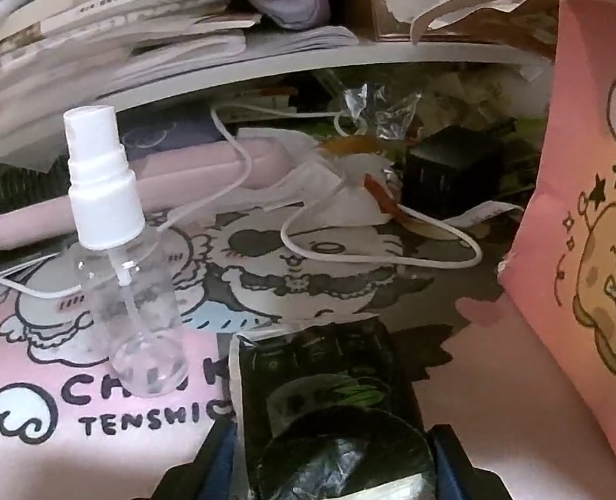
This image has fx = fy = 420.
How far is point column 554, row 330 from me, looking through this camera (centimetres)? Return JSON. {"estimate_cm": 15.0}
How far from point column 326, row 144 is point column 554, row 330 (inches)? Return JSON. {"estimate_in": 7.9}
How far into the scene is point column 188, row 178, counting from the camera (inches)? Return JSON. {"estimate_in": 9.4}
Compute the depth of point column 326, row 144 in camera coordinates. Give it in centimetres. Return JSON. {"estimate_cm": 29.8}
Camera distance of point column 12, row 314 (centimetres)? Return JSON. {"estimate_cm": 17.2}
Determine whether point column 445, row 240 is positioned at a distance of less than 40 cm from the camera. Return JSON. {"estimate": true}
